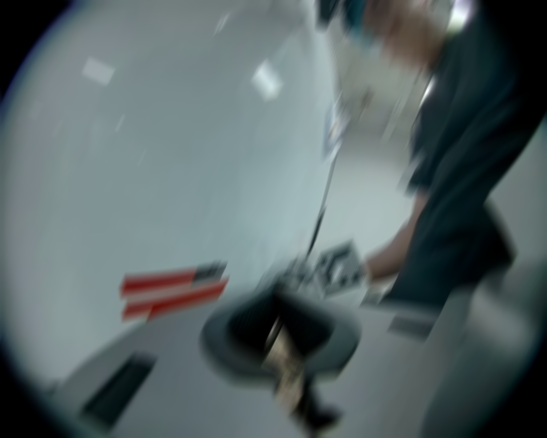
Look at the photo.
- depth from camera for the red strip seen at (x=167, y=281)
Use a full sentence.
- From the lens, the red strip seen at (x=167, y=281) is about 2.9 inches away.
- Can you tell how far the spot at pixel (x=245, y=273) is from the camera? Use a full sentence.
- The estimated depth of the spot at pixel (x=245, y=273) from the camera is 6.7 inches.
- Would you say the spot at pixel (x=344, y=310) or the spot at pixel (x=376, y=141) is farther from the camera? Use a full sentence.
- In terms of distance to the camera, between the spot at pixel (x=344, y=310) and the spot at pixel (x=376, y=141) the larger belongs to the spot at pixel (x=376, y=141).
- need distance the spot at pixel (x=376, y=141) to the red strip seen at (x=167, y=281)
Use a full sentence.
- distance from the spot at pixel (x=376, y=141) to the red strip seen at (x=167, y=281) is roughly 118.8 inches
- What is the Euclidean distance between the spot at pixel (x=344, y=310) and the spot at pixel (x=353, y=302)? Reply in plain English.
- Straight-line distance, the spot at pixel (x=344, y=310) to the spot at pixel (x=353, y=302): 0.4 inches.
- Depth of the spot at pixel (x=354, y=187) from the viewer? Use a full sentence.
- The camera depth at the spot at pixel (x=354, y=187) is 73.3 inches.
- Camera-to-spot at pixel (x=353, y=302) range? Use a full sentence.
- The distance from the camera to the spot at pixel (x=353, y=302) is 2.5 inches.
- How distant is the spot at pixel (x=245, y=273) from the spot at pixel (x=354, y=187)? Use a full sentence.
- The estimated distance from the spot at pixel (x=245, y=273) to the spot at pixel (x=354, y=187) is 88.6 inches.
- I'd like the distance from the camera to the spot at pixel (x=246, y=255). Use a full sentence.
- The spot at pixel (x=246, y=255) has a depth from the camera of 6.4 inches.
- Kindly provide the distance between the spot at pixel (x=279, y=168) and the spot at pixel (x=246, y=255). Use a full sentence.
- The distance of the spot at pixel (x=279, y=168) from the spot at pixel (x=246, y=255) is about 5.2 inches.
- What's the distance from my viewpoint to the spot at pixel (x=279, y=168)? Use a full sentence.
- The z-distance from the camera to the spot at pixel (x=279, y=168) is 7.2 inches.
